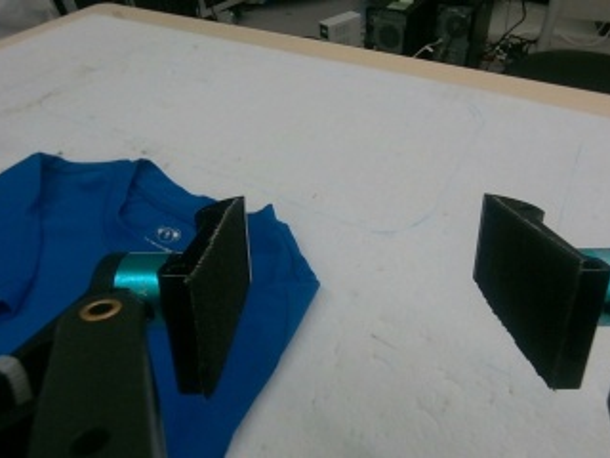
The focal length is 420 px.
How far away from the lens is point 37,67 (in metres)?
0.49

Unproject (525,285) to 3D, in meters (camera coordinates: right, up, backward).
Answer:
(0.046, -0.012, -0.084)

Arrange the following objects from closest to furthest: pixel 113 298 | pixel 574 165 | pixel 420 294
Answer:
pixel 113 298
pixel 420 294
pixel 574 165

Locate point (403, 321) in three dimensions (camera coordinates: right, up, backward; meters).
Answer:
(0.050, -0.047, -0.209)

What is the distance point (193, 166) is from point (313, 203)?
4.15 inches

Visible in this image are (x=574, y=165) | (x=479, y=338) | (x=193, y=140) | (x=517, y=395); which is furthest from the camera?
(x=193, y=140)

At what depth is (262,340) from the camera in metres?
0.20

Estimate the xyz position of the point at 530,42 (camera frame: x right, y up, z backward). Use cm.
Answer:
(93.9, 77.4, -167.4)

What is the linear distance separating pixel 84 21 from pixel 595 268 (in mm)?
715

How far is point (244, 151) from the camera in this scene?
0.33 metres

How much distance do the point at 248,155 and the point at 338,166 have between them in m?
0.07

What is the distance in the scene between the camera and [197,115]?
1.237ft

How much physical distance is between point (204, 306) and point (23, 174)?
0.29 metres

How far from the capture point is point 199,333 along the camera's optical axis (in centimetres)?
7.4

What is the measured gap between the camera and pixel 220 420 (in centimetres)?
18.0

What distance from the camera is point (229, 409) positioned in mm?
183

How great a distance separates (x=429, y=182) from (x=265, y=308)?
14.5cm

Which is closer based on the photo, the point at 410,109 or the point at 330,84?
the point at 410,109

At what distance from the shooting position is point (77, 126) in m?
0.39

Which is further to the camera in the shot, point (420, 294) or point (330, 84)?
point (330, 84)

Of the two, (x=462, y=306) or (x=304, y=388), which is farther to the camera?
(x=462, y=306)

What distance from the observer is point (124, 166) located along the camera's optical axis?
30.8cm

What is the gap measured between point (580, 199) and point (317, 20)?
2529mm
